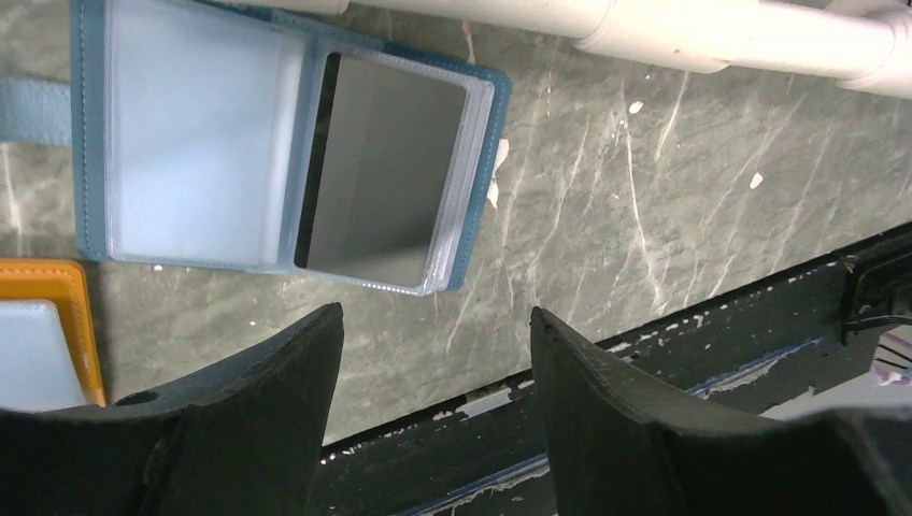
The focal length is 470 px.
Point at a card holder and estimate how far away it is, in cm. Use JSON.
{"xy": [255, 171], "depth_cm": 17.7}
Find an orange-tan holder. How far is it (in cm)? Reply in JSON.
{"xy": [48, 280], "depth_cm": 16.6}
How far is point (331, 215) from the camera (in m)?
0.188
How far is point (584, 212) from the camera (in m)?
0.248
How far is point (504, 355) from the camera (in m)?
0.265
